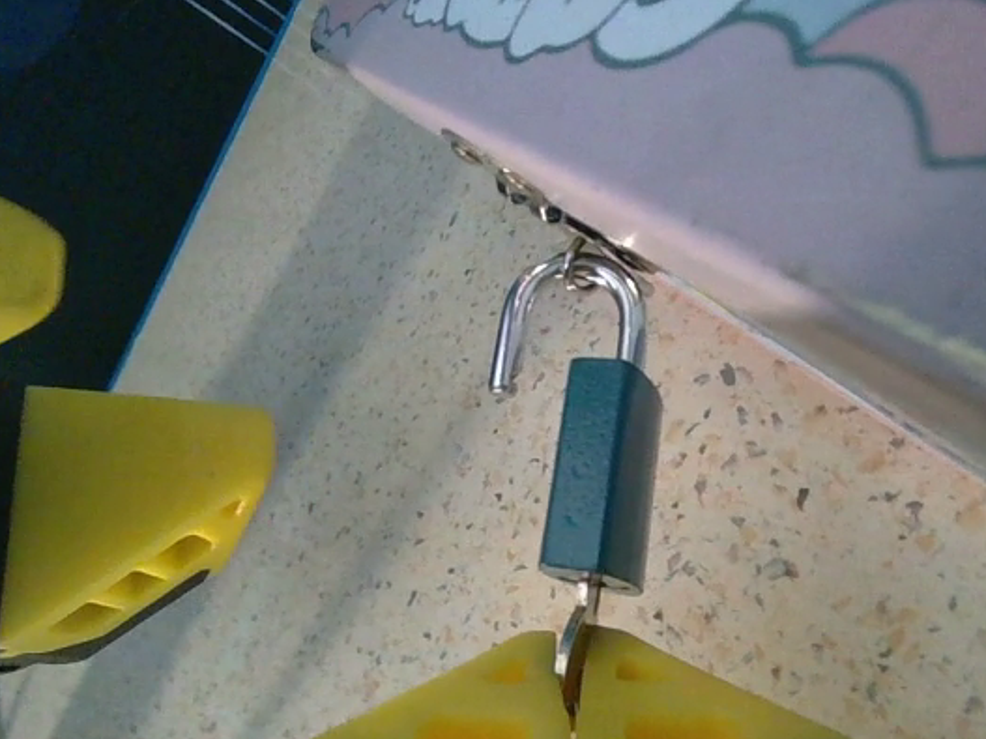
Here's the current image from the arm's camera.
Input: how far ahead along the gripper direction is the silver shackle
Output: About 1.0 inches along the axis.
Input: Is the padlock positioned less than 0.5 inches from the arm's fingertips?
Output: nope
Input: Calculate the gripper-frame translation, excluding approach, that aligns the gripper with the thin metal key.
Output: You'd go 0.0 inches right and 0.4 inches up.
